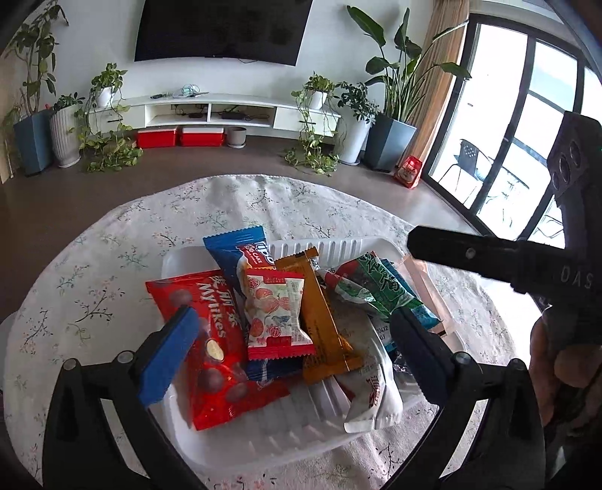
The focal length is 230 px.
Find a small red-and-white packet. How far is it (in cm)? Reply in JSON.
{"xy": [277, 317], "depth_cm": 14.8}
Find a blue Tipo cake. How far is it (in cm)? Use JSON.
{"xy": [241, 256], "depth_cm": 18.3}
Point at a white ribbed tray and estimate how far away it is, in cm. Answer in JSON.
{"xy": [339, 247], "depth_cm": 26.6}
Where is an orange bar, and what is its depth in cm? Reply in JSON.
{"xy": [324, 324], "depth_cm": 15.6}
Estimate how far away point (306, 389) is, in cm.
15.6
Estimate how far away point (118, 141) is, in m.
1.23
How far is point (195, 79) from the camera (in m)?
1.42
